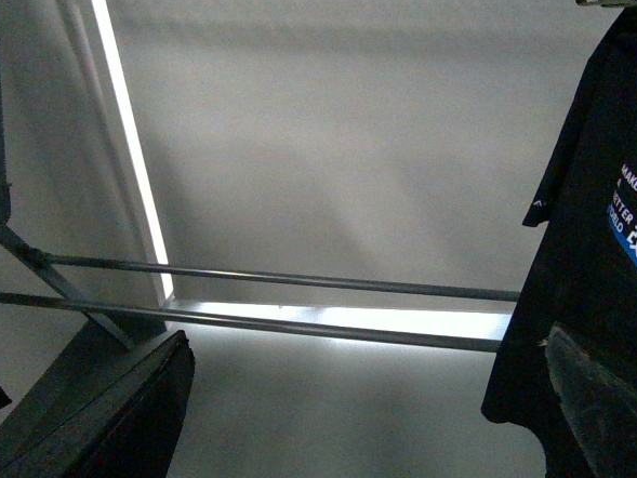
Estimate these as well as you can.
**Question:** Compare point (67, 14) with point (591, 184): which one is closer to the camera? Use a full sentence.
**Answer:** Comparing how far point (67, 14) and point (591, 184) are from the camera, the nearer is point (591, 184).

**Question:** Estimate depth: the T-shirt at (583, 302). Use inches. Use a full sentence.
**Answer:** The z-distance from the camera to the T-shirt at (583, 302) is 24.7 inches.

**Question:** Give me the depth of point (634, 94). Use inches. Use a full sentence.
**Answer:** The distance between the lens and point (634, 94) is 20.4 inches.

